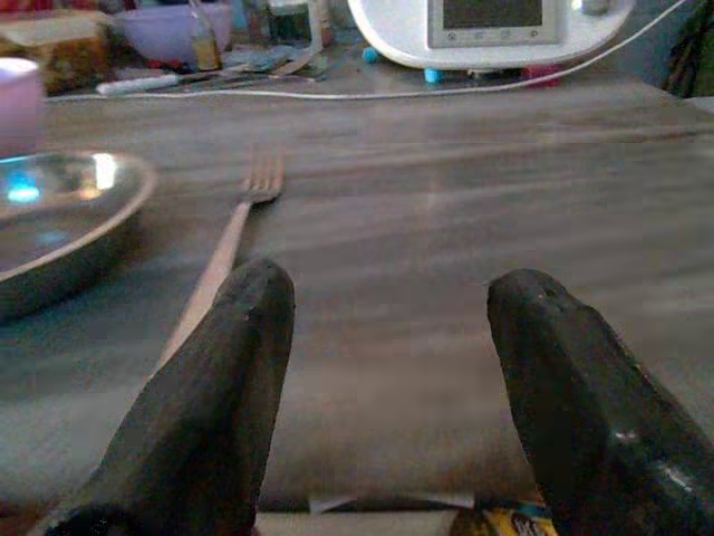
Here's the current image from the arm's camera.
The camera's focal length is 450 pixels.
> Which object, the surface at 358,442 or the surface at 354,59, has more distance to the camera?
surface at 354,59
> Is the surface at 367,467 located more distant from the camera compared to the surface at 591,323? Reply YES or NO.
YES.
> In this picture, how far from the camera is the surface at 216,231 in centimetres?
22
